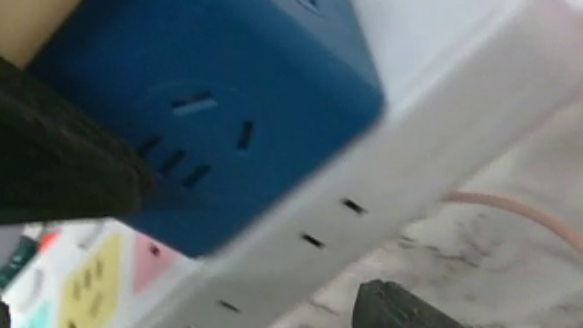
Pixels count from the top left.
(1) Which side of the white adapter at (477, 46) do I put my fingers on to slide it farther from the gripper, right or left, in the camera view?
Options: right | left
Solution: left
(2) Suppose the blue cube at (217, 50) is rotated so it points at the white adapter at (477, 46). Does it then point left or right in the camera's view?
Options: left | right
Solution: right
